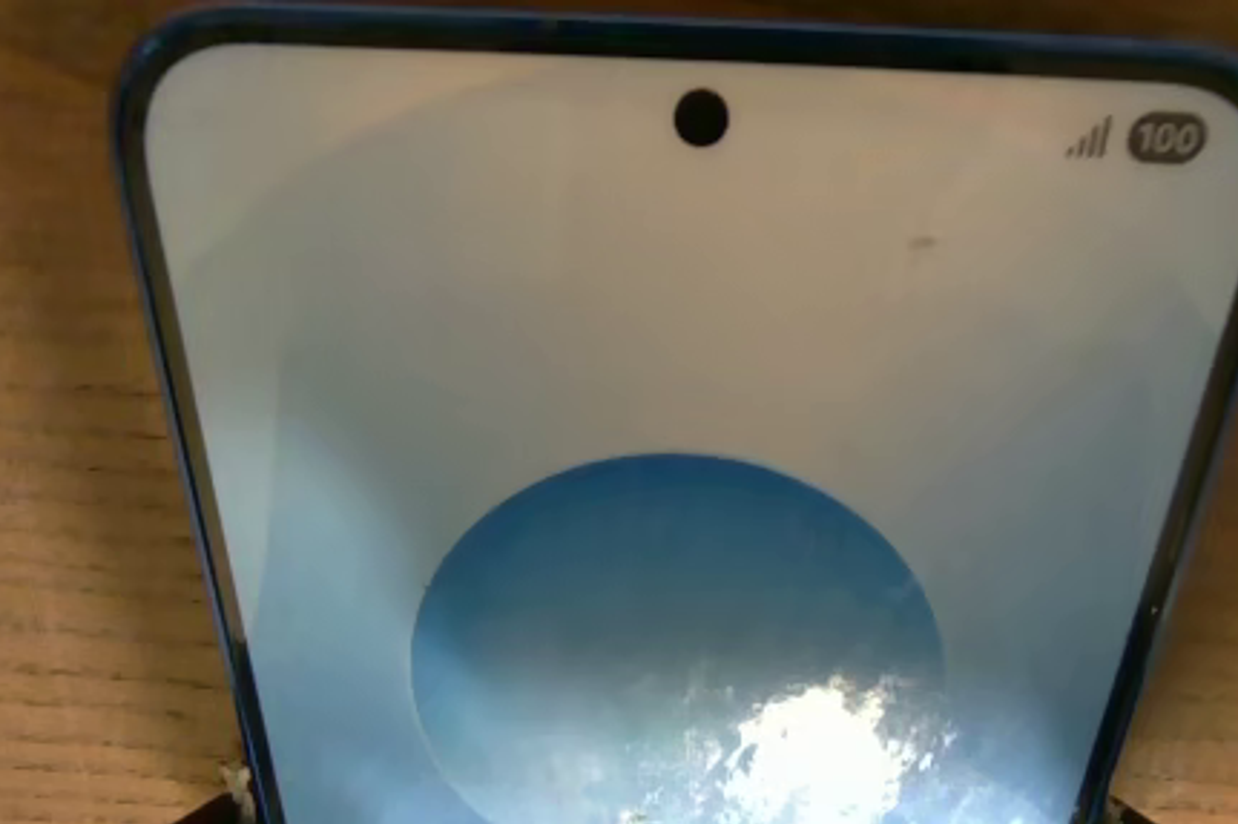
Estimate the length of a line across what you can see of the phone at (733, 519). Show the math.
Real size ≈ 7.5 cm
Endpoints: (193, 519), (1196, 519)
Size in pixels = 1196 − 193 = 1003 px
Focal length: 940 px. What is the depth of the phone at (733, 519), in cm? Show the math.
Depth = focal length × real size / size in pixels = 940 × 7.5 / 1003 = 7.0 cm
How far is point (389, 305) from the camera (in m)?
0.06
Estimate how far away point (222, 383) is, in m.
0.07
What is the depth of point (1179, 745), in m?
0.09
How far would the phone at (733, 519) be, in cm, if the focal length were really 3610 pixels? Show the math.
Depth = focal length × real size / size in pixels = 3610 × 7.5 / 1003 = 27.0 cm
